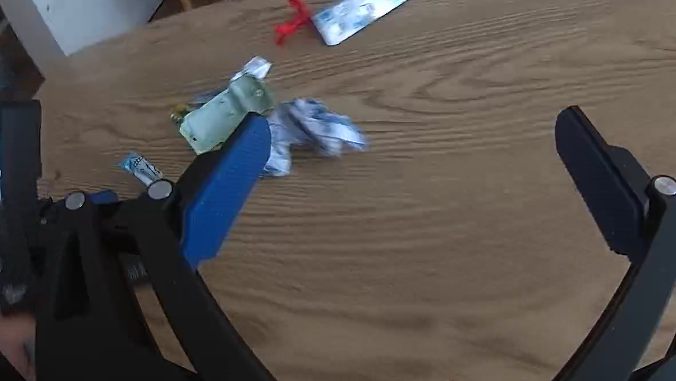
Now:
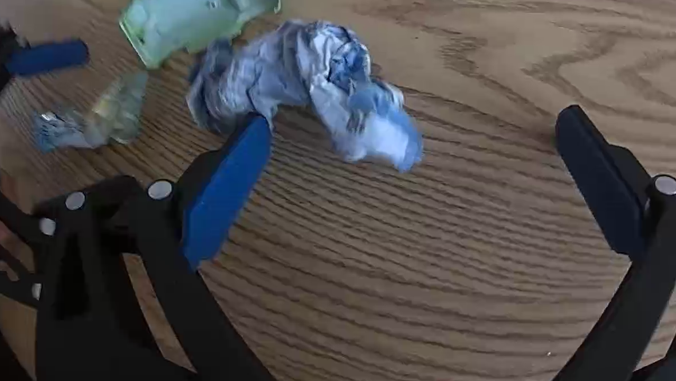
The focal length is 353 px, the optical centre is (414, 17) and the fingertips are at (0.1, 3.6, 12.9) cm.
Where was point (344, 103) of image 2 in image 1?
[321, 123]
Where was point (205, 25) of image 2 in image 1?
[229, 126]
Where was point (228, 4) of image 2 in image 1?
[240, 111]
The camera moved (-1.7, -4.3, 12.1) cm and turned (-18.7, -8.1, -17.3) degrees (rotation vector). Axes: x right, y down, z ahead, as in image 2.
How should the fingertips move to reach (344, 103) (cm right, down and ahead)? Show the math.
Same point in image 1: (321, 123)
Lens distortion: small
Corrected for the turn = (321, 123) rotated by (18.7, 8.1, 17.3) degrees = (366, -18)
Parallax in y = -18 - 103 = -121 px
Pixels from centre = -18 - 17 = -35 px
Depth = (focal length × move down - pixels from centre × move ahead) / parallax = (353 × (-4.3) - (-35) × 12.1) / (-121) = (-1517.9 - (-423.5)) / (-121) = -1094.4 / (-121) = 9.0 cm
Right of the camera = (x - centre x) × depth / focal length = (344 - 414) × 9.0 / 353 = -1.8 cm
Down from the camera = (y - centre y) × depth / focal length = (103 - 17) × 9.0 / 353 = 2.2 cm
From the fingertips = (right, down, depth) - fingertips = (-1.8, 2.2, 9.0) - (0.1, 3.6, 12.9) = (-1.9, -1.4, -3.9) cm
If I closed now, would that point be between the fingertips? no
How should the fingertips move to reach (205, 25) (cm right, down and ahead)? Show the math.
Same point in image 1: (229, 126)
Lens distortion: too large to triangulate
Depth by eye ≈ 14.7 cm
Right of the camera ≈ -10.0 cm
Down from the camera ≈ 0.4 cm
From the fingertips = (right, down, depth) - fingertips = (-10.0, 0.4, 14.7) - (0.1, 3.6, 12.9) = (-10.1, -3.2, 1.8) cm
If I closed now, would that point be between the fingertips? no
